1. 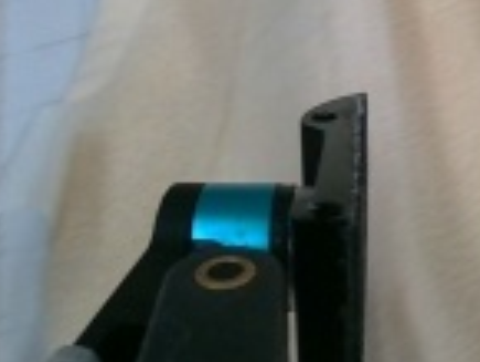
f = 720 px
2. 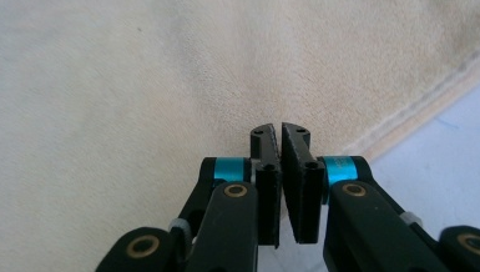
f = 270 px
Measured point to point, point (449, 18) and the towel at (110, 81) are 0.21 m apart.
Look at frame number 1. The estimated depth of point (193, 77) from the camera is 0.19 m.
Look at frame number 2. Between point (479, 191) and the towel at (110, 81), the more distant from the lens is the towel at (110, 81).
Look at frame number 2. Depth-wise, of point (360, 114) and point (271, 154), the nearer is point (271, 154).
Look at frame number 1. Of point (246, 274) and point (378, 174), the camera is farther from point (378, 174).
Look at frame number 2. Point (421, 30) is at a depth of 0.16 m.
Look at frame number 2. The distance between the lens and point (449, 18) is 0.17 m.
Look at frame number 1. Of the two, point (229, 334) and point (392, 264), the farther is point (392, 264).
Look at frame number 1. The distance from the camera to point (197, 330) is 0.06 m.
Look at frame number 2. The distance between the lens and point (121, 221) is 0.13 m.
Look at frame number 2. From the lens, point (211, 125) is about 0.14 m away.
